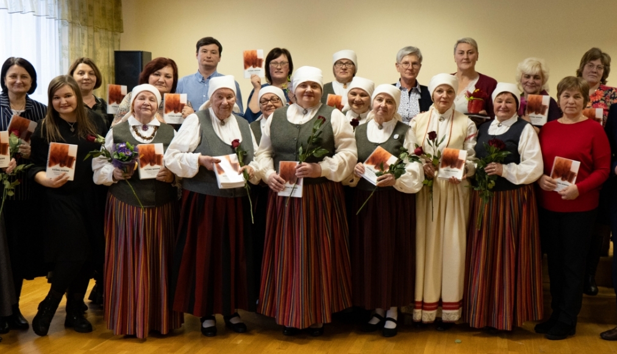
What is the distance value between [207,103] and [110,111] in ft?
3.25

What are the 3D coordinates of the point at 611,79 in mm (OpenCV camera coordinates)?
(4104, -1326, 8485)

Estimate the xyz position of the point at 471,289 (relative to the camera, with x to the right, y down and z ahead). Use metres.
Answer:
(1.00, 0.69, 3.93)

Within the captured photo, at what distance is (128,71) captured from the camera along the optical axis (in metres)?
9.01

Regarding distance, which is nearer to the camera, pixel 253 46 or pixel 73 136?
pixel 73 136

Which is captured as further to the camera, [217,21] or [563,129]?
[217,21]

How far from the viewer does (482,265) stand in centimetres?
385

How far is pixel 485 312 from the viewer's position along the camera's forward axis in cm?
390

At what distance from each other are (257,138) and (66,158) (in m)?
1.11

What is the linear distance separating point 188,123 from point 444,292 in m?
1.86

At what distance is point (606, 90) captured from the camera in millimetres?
4454

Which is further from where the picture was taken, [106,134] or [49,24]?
[49,24]

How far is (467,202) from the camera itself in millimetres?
3917

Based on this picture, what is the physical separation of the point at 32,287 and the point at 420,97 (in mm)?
3424

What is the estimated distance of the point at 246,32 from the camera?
9562 mm

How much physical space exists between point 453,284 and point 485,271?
21 cm

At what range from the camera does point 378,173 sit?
12.1 ft

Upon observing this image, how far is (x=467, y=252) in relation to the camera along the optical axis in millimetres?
3928

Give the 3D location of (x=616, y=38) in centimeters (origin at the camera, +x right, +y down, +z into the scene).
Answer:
(413, -186, 838)

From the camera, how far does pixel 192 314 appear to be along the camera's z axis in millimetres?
3889

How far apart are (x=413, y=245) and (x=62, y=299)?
2.66m
